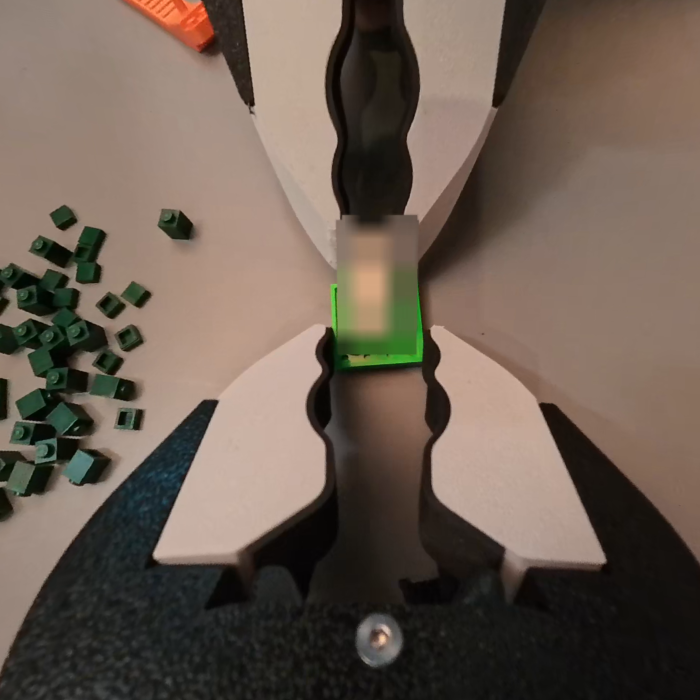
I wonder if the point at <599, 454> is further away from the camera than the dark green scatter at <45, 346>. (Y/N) N
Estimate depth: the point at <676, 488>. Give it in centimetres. Around 12.3 cm.
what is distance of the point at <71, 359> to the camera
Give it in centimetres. I'd say 16.5 cm.
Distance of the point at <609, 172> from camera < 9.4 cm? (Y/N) N
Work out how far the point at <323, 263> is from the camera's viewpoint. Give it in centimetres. I'd estimate 16.2 cm.
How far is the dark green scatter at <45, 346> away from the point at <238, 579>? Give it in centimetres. That's roughly 14.0 cm.
